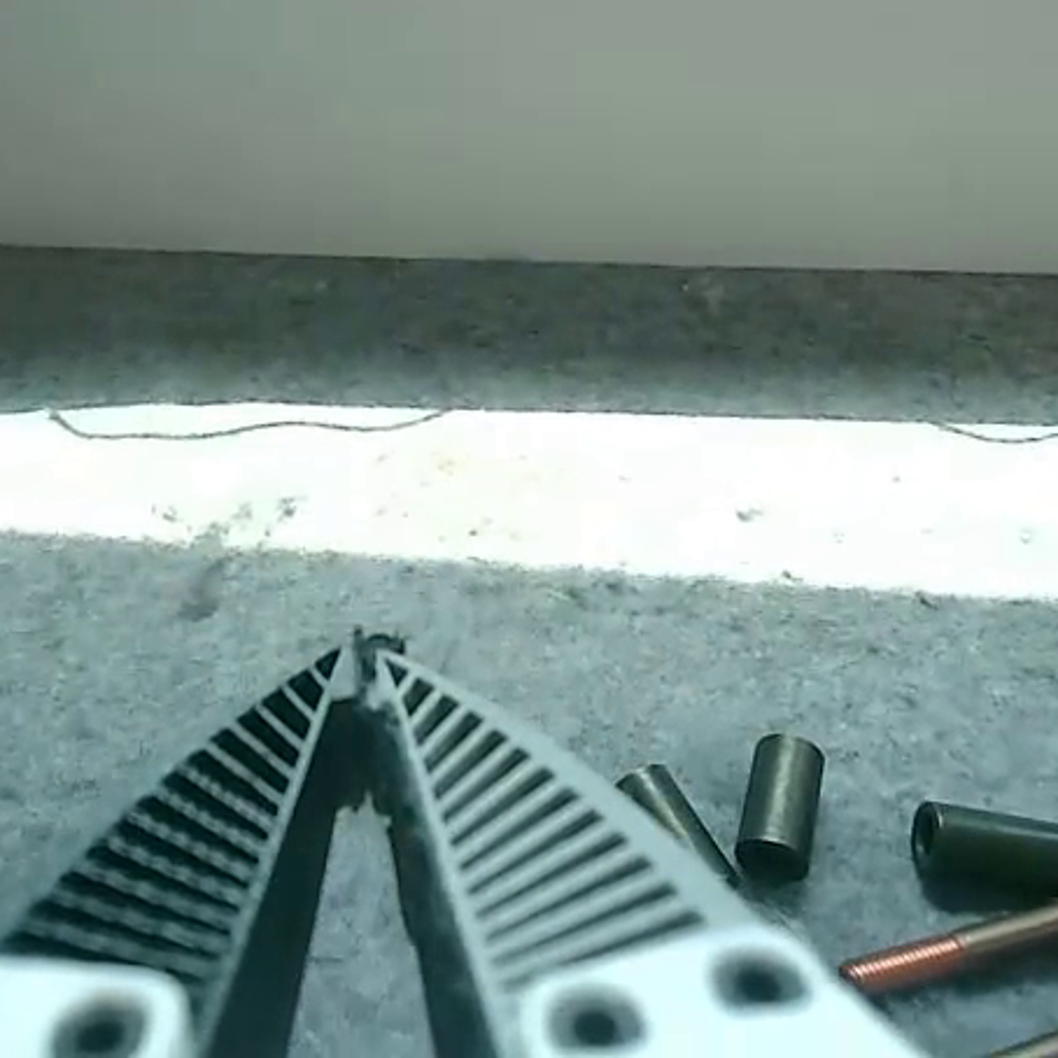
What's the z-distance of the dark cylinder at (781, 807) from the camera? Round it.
Somewhere near 26 centimeters.
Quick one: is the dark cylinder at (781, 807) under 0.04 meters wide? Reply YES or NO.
YES
